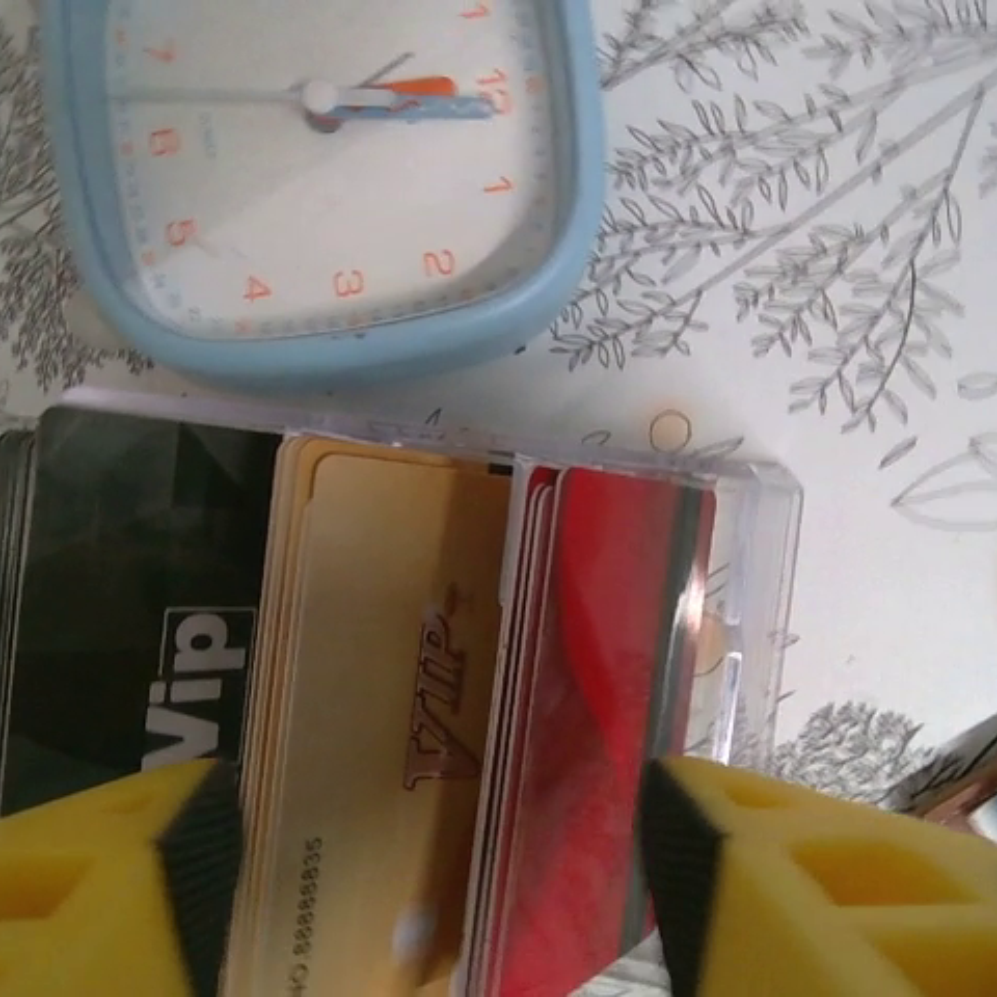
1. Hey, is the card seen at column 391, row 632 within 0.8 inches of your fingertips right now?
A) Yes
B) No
B
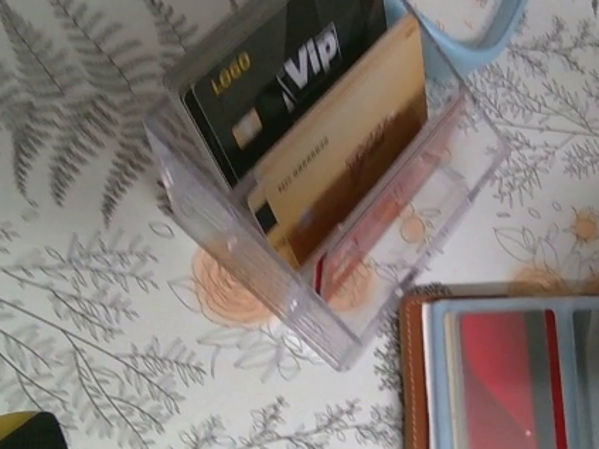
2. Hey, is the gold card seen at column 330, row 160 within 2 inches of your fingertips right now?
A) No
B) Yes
A
